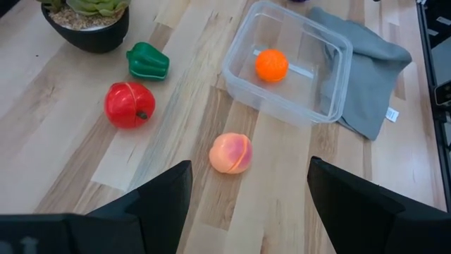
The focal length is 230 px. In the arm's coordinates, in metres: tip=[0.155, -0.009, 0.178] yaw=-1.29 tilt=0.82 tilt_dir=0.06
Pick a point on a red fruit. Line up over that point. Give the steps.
Red fruit: at (129, 99)
Going straight down, the gripper lands at: (200, 211)
Offset right in the image ≈ -0.095 m
Offset up in the image ≈ 0.116 m
Image right, in the arm's axes = (cos(yaw), sin(yaw)) = (cos(-1.29), sin(-1.29)) = (0.277, -0.961)
Image up, in the arm's axes = (-sin(yaw), cos(yaw)) = (0.961, 0.277)
Move = offset right × image right + offset up × image up = -0.095 × (0.277, -0.961) + 0.116 × (0.961, 0.277) = (0.085, 0.123) m
New position = tip + move = (0.155, -0.009) + (0.085, 0.123) = (0.240, 0.114) m
Distance to move = √(0.085² + 0.123²) = 0.150 m
Lined up already (within 0.02 m)? 0.150 ≥ 0.02, so no
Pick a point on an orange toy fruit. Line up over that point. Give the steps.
Orange toy fruit: at (271, 62)
Going straight down, the gripper lands at: (200, 211)
Offset right in the image ≈ 0.092 m
Offset up in the image ≈ 0.212 m
Image right, in the arm's axes = (cos(yaw), sin(yaw)) = (cos(-1.29), sin(-1.29)) = (0.277, -0.961)
Image up, in the arm's axes = (-sin(yaw), cos(yaw)) = (0.961, 0.277)
Move = offset right × image right + offset up × image up = 0.092 × (0.277, -0.961) + 0.212 × (0.961, 0.277) = (0.229, -0.030) m
New position = tip + move = (0.155, -0.009) + (0.229, -0.030) = (0.384, -0.039) m
Distance to move = √(0.229² + (-0.030)²) = 0.231 m
Lined up already (within 0.02 m)? 0.231 ≥ 0.02, so no
